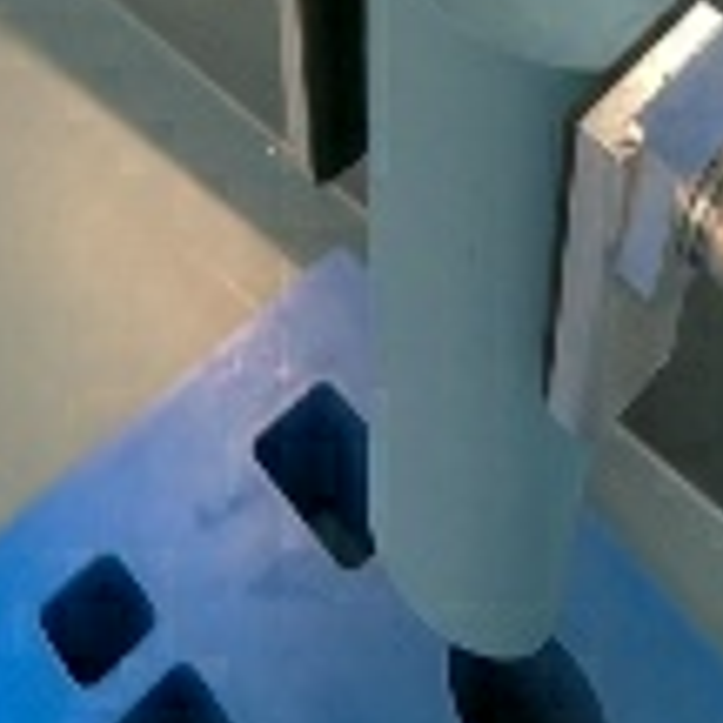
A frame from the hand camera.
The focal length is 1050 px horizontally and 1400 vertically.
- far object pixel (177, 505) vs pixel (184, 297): Pixel (184, 297)
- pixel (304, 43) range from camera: 141 mm
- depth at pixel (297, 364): 305 mm
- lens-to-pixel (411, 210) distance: 136 mm
